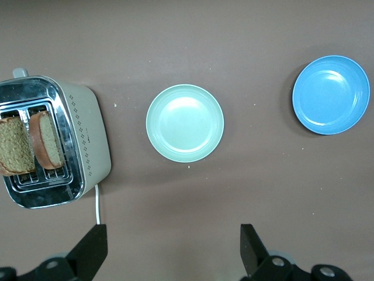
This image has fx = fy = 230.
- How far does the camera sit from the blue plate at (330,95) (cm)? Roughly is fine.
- 59cm
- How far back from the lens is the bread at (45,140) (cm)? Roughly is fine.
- 39cm
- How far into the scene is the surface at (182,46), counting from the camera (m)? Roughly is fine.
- 0.58m
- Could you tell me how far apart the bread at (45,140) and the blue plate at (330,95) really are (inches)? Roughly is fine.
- 26in
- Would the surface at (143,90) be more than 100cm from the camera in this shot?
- No
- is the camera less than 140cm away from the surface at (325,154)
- Yes
